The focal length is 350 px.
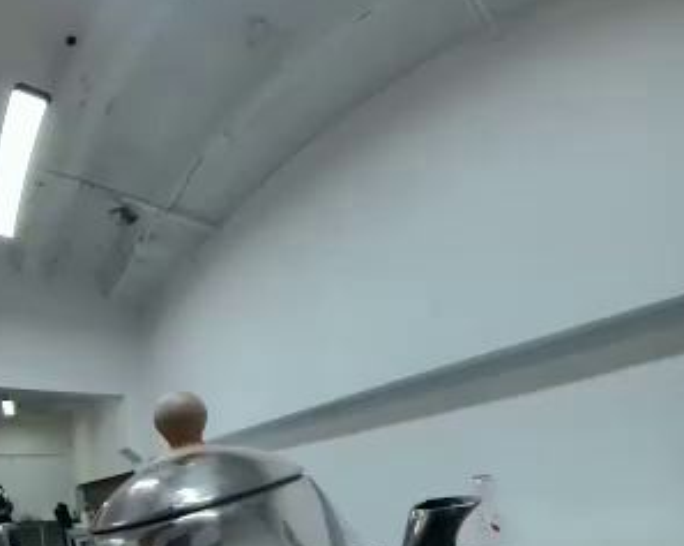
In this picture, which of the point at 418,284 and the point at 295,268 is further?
the point at 295,268

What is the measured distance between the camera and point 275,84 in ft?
6.426

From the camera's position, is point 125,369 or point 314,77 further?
point 125,369

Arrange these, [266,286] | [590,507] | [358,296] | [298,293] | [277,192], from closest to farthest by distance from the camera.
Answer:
[590,507] < [358,296] < [298,293] < [266,286] < [277,192]

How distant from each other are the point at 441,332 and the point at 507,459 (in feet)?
1.741

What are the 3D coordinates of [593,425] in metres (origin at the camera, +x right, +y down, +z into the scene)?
(0.804, 0.449, 0.848)

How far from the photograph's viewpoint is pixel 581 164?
1.069 metres

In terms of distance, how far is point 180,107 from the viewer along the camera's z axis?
202.9 cm

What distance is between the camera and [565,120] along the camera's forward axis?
46.22 inches

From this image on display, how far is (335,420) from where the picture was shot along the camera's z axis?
1.625 m

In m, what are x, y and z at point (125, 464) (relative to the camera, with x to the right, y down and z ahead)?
(-2.478, 1.857, 3.255)

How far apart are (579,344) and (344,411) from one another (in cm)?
111.1

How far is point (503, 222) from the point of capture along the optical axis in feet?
3.935

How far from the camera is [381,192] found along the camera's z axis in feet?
5.543

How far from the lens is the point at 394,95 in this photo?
1.899 metres

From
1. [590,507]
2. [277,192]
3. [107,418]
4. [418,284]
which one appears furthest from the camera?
[107,418]

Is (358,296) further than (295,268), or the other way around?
(295,268)

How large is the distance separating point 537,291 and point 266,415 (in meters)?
1.480

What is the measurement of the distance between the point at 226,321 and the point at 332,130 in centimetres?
135.7

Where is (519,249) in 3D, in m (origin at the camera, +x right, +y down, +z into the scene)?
(0.593, -0.106, 1.117)

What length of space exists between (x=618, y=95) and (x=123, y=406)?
14.785 feet

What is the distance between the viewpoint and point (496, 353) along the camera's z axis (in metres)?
1.048

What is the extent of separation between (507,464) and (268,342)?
4.596 ft
